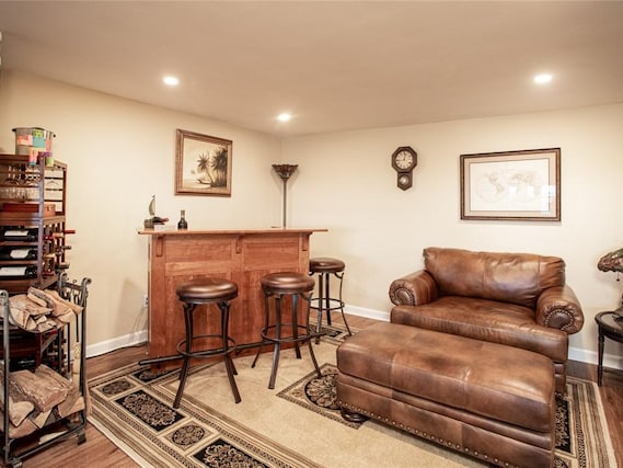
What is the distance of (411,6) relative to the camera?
188 centimetres

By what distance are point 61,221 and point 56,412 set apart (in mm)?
1350

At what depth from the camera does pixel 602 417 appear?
243cm

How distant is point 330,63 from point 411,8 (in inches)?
31.9

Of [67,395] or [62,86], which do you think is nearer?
[67,395]

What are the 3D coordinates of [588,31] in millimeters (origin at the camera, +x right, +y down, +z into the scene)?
(1574, -1150, 2087)

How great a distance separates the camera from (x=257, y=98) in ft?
11.4

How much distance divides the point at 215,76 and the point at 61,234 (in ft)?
5.43

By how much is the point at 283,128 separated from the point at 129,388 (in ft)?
11.1

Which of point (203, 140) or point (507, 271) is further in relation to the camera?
point (203, 140)

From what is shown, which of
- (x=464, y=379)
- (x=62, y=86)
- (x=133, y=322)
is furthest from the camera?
(x=133, y=322)

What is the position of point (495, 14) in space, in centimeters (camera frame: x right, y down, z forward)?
(97, -115, 194)

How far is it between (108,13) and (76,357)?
76.0 inches

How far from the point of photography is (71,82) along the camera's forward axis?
10.2ft

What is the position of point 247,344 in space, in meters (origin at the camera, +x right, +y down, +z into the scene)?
(-0.56, 0.98, 3.28)

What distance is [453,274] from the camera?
3.70 metres

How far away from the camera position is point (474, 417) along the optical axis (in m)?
1.90

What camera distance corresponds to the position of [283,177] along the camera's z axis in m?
5.18

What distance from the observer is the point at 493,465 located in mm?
1940

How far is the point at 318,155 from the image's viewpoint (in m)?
5.16

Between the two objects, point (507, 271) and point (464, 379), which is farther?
point (507, 271)

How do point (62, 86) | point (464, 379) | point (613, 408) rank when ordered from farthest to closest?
point (62, 86)
point (613, 408)
point (464, 379)

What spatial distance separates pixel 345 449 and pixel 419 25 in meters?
2.41
